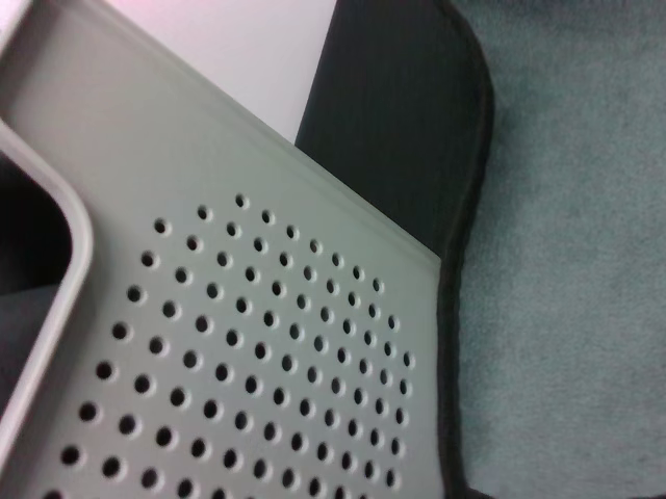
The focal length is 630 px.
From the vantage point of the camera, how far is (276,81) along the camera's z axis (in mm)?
486

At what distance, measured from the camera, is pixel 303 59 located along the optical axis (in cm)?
51.2

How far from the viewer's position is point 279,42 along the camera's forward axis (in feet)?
1.65

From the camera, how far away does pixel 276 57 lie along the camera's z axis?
49.5 cm
